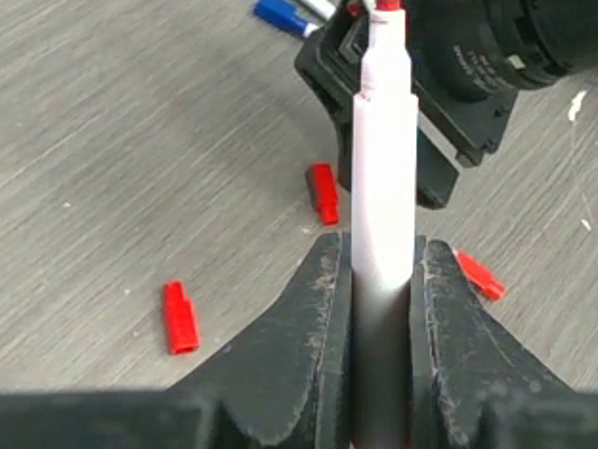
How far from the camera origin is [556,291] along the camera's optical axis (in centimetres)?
48.0

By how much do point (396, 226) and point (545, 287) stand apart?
1.276 ft

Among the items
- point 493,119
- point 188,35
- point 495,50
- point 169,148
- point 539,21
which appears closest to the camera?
point 539,21

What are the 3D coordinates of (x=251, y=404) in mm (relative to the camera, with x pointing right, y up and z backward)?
(-4, -16, -79)

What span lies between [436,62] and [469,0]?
31mm

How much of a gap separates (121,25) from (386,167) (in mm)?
386

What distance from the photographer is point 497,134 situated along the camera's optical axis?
1.211 feet

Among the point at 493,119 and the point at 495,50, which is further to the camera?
the point at 493,119

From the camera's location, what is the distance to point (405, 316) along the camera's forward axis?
103mm

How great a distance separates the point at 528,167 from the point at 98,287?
0.885 feet

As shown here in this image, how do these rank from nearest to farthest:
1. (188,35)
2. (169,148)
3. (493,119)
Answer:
1. (493,119)
2. (169,148)
3. (188,35)

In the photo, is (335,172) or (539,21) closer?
(539,21)

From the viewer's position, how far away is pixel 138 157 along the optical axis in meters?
0.44

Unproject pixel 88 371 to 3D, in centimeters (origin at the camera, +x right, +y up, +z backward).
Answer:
(-9.4, -6.6, -39.2)

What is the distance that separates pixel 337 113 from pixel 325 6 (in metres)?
0.17

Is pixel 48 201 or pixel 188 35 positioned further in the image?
pixel 188 35

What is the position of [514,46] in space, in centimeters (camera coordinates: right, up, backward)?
(8.3, 6.8, -30.8)

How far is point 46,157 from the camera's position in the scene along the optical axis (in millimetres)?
426

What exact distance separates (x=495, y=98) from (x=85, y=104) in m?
0.21

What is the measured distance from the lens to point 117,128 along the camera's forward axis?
1.456ft

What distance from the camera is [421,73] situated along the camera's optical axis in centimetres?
34.0

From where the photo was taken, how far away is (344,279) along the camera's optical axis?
0.386ft

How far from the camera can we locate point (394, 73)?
0.12 meters
